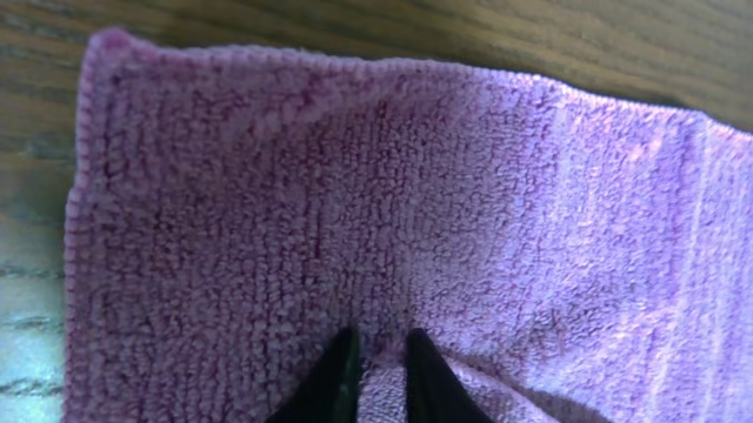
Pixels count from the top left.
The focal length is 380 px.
**Question:** What offset, measured in the gripper's frame, separates the fingertips from the purple cloth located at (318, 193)? A rough figure will do. Say it as you would aloud.
**Answer:** Left by one centimetre / up by four centimetres / forward by one centimetre.

